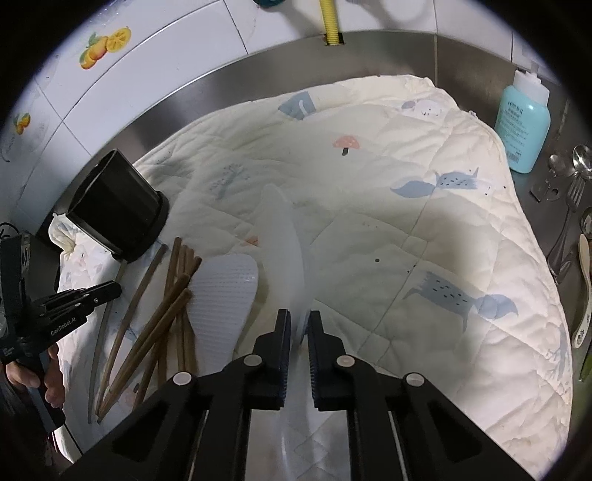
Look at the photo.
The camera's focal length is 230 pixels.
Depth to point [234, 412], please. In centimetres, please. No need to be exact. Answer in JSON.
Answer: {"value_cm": 5}
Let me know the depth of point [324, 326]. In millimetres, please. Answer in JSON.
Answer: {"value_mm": 142}
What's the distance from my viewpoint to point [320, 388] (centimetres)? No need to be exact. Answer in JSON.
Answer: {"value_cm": 7}
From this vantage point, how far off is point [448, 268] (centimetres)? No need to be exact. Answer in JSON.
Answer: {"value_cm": 13}
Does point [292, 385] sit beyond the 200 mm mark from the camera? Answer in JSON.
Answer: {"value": false}
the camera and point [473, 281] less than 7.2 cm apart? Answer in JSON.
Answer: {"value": false}
